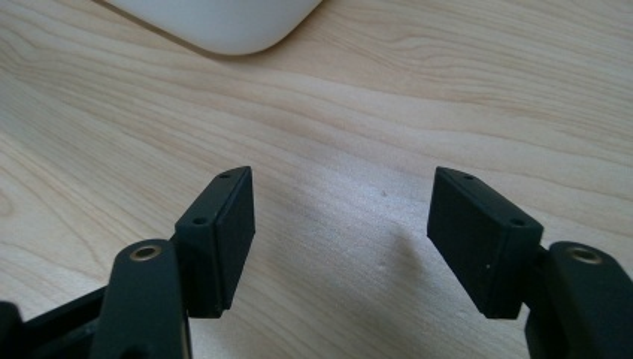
the point at [478, 62] z-depth: 154 mm
the point at [205, 204] z-depth: 76 mm
the point at [21, 118] z-depth: 141 mm
the point at [76, 86] z-depth: 149 mm
the point at [58, 103] z-depth: 145 mm
the point at [120, 165] z-depth: 132 mm
the point at [485, 24] distance from viewpoint: 164 mm
